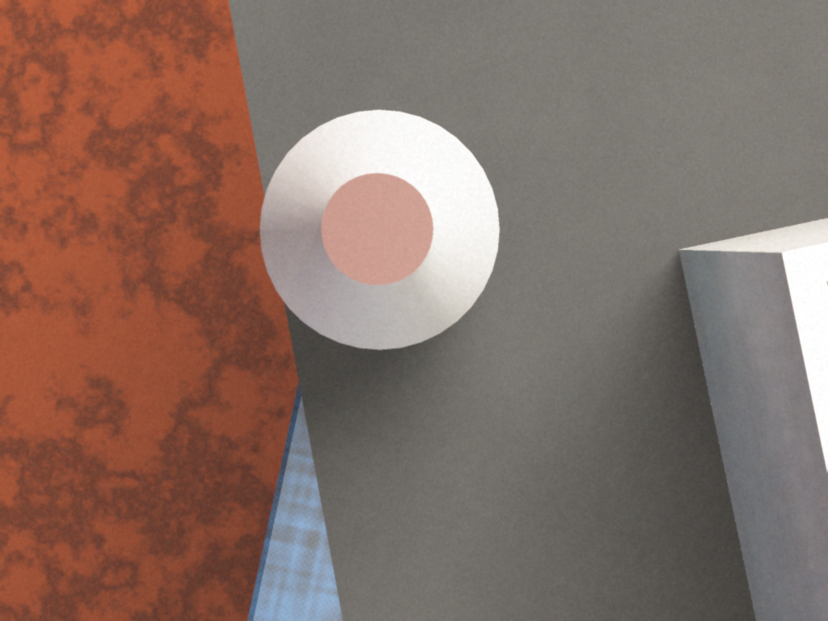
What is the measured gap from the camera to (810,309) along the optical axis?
587 mm

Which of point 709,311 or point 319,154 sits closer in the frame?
point 319,154

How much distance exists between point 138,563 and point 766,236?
0.878m

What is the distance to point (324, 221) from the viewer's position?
0.618 m

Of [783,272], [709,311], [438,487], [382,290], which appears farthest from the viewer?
[438,487]

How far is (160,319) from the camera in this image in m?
1.544

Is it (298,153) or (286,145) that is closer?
(298,153)

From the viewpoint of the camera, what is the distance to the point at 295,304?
671 mm

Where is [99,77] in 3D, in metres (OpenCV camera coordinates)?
(-0.209, -0.155, 1.539)

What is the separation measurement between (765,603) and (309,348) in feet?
0.586

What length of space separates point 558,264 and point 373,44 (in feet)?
0.327

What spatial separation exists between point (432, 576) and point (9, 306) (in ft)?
2.593

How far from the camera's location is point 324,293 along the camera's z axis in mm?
657

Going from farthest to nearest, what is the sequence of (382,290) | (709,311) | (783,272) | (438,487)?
(438,487), (709,311), (382,290), (783,272)

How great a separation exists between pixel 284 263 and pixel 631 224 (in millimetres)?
181

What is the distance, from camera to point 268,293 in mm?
1544

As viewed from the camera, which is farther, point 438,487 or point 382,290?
point 438,487

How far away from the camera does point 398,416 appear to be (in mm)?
807

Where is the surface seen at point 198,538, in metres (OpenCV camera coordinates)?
(-0.144, 0.153, 1.549)

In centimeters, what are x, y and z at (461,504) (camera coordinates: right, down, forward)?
(1.6, 6.8, 80.8)

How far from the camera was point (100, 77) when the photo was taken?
5.050 ft

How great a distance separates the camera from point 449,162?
662 mm

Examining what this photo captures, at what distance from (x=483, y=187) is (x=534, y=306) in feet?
0.465
